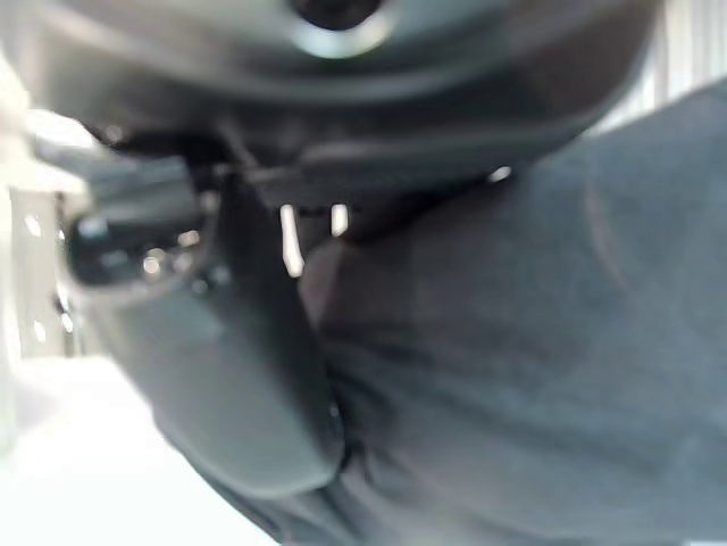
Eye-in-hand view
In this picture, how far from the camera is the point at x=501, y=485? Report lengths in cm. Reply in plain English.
Somewhere near 7.9 centimeters.
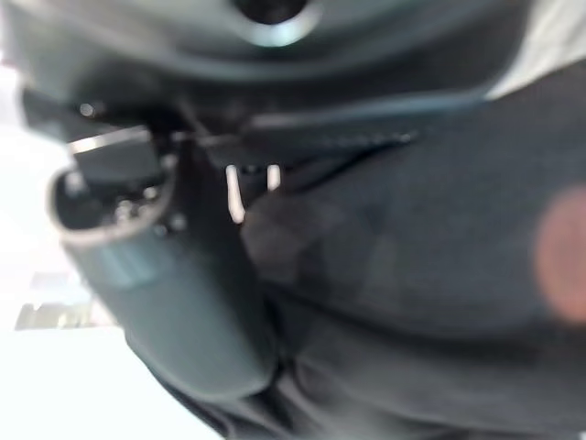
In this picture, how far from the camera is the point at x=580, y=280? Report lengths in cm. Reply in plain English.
Somewhere near 6.7 centimeters.
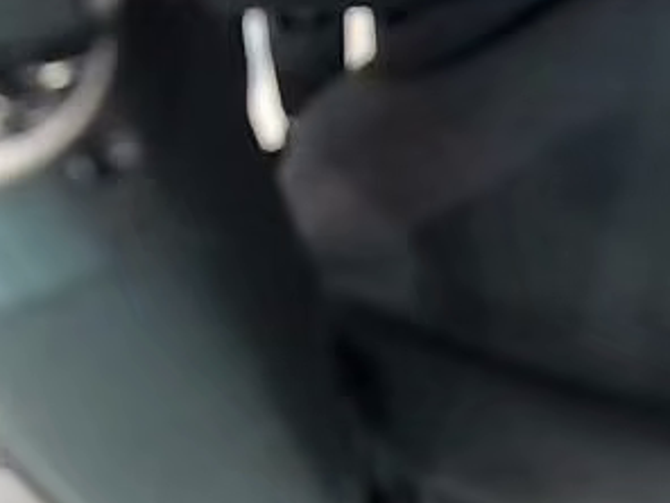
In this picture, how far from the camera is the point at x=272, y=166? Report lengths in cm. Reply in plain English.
Somewhere near 7.3 centimeters.
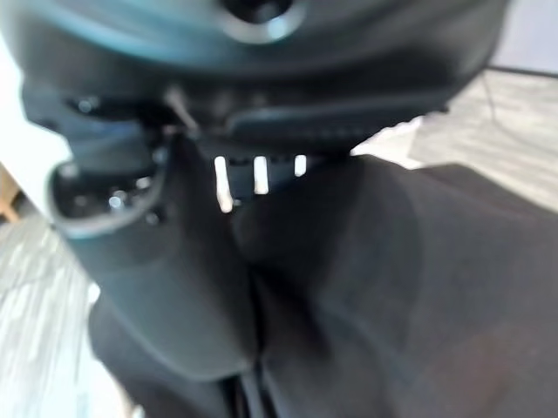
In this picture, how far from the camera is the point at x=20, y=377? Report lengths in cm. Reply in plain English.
Somewhere near 75.3 centimeters.
